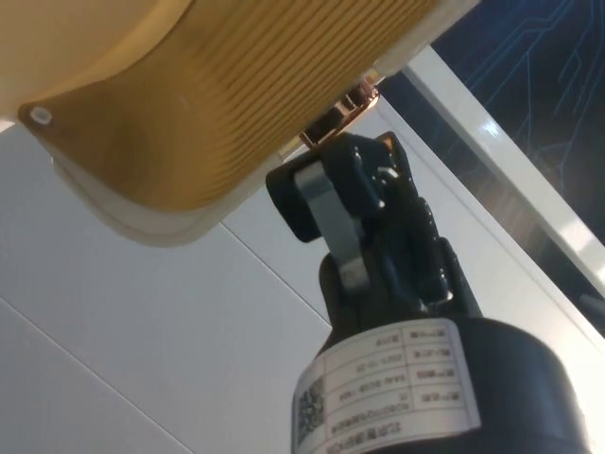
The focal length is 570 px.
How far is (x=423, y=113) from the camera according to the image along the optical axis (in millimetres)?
1938

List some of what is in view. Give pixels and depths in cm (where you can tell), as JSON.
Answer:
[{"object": "ribbed lid", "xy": [217, 85]}, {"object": "copper handle", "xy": [341, 108], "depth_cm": 28.8}]

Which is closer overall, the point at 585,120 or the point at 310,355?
the point at 310,355

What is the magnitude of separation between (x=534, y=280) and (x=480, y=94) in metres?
0.88

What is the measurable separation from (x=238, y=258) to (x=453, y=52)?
3.853 ft

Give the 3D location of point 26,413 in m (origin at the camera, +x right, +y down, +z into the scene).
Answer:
(-0.599, 0.381, 1.251)

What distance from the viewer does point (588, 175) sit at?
2217 mm

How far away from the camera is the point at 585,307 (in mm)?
2185

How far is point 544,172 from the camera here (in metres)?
2.15

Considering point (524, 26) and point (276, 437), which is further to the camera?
point (524, 26)

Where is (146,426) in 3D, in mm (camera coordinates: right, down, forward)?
(-358, 426, 1308)

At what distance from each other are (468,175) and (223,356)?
1169 millimetres

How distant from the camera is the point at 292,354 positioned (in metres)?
1.33

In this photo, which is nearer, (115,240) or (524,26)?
(115,240)

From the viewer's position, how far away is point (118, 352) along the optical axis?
1.26 metres

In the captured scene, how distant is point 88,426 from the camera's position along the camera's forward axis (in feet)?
4.21

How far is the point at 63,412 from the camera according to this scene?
126.6 cm

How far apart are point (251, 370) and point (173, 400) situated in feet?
0.61
